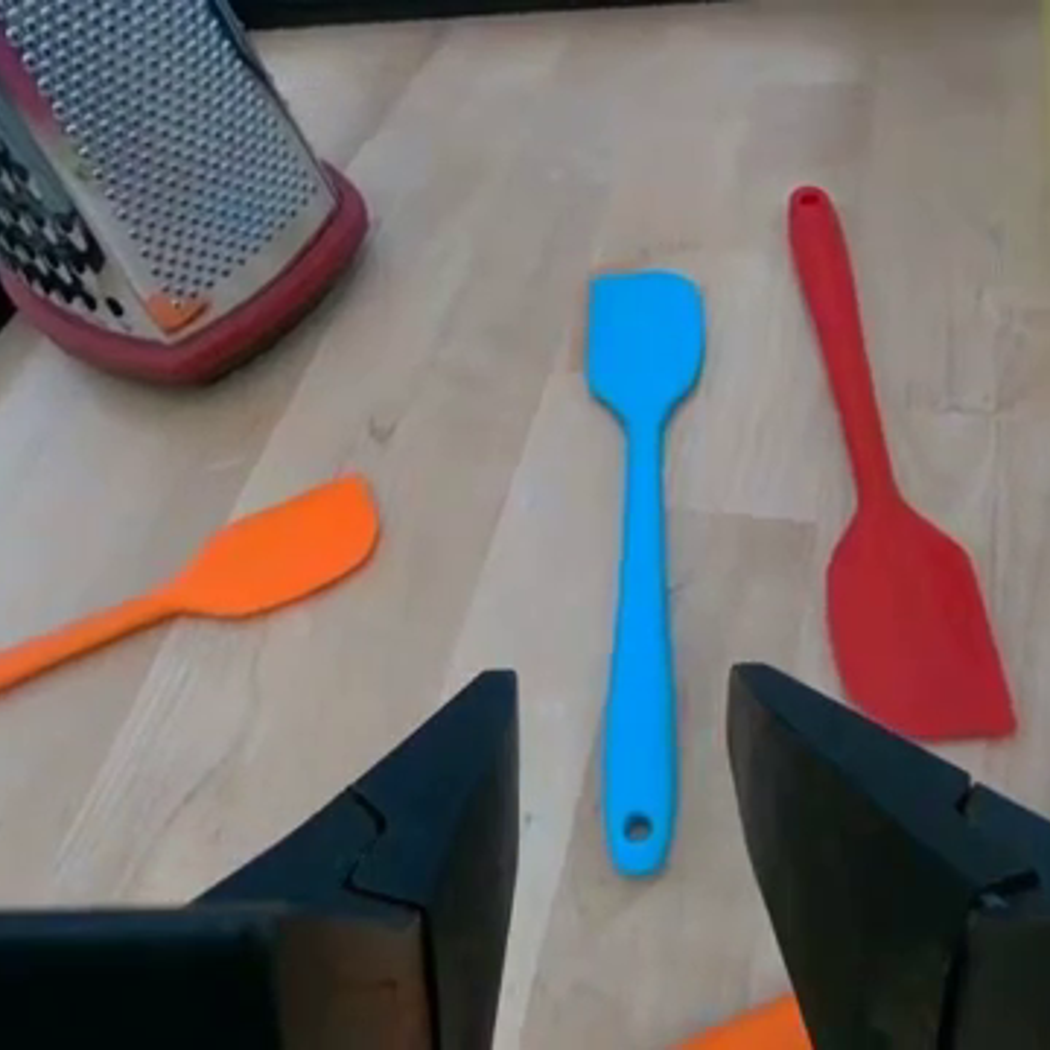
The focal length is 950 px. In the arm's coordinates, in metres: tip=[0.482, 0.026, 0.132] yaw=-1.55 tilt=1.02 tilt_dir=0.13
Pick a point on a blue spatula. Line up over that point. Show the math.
Blue spatula: at (640, 526)
Going straight down, the gripper lands at: (678, 974)
Error right in the image: about 0.001 m
Error up in the image: about 0.119 m
Image right, in the arm's axes = (cos(yaw), sin(yaw)) = (cos(-1.55), sin(-1.55)) = (0.021, -1.000)
Image up, in the arm's axes = (-sin(yaw), cos(yaw)) = (1.000, 0.021)
Move = error right * image right + error up * image up = 0.001 * (0.021, -1.000) + 0.119 * (1.000, 0.021) = (0.119, 0.001) m
Target = tip + move = (0.482, 0.026) + (0.119, 0.001) = (0.601, 0.027) m
Length of the move = sqrt(0.119^2 + 0.001^2) = 0.119 m
Lined up before moving (within 0.02 m)? 0.119 >= 0.02, so no
